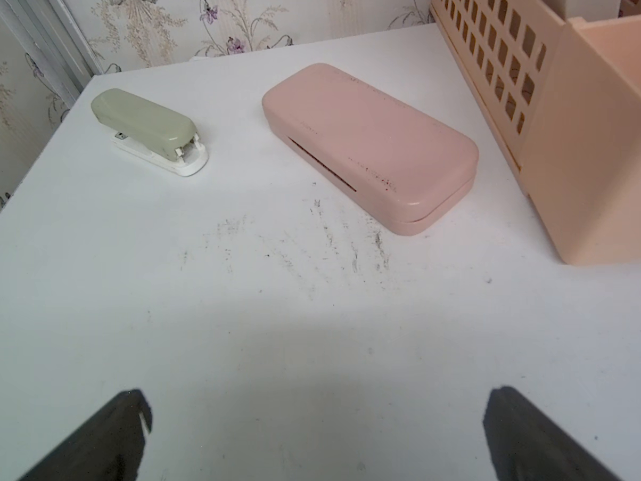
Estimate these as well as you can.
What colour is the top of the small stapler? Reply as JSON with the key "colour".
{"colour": "green"}
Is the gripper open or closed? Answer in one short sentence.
The gripper is open.
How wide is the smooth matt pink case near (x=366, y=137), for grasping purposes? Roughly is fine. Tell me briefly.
Roughly 7 cm.
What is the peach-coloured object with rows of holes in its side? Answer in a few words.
A plastic storage basket
